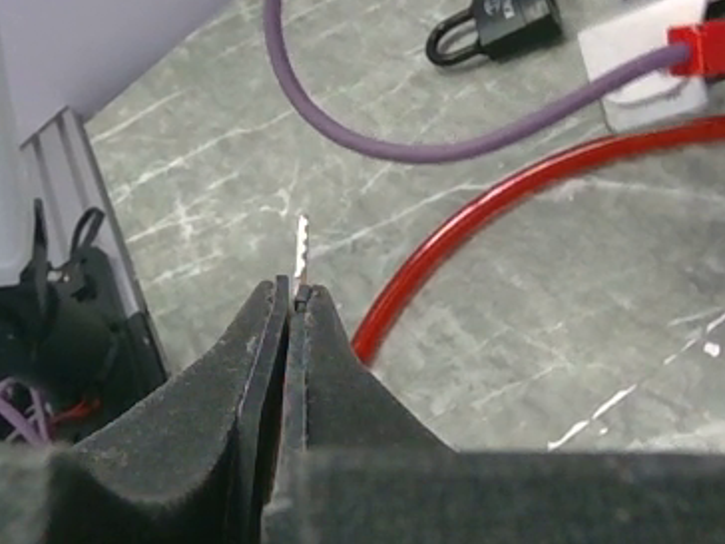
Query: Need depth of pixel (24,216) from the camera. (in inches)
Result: Somewhere near 17.7 inches.
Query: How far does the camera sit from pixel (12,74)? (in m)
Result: Depth: 0.741 meters.
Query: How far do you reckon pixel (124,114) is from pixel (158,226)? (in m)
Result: The distance is about 0.154 meters.
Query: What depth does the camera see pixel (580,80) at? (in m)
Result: It's about 0.512 meters away.
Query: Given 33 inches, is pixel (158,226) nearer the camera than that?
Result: yes
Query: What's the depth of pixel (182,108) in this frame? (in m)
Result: Maybe 0.701 meters.
